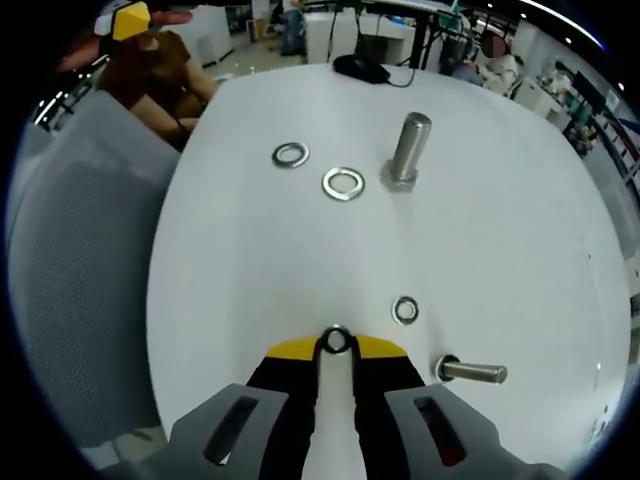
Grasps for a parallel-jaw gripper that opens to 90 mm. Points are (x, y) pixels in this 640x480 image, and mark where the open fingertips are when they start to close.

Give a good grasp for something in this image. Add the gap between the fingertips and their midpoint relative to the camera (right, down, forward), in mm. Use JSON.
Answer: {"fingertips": [[383, 146], [434, 152]], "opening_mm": 43, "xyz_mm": [62, -72, 141]}

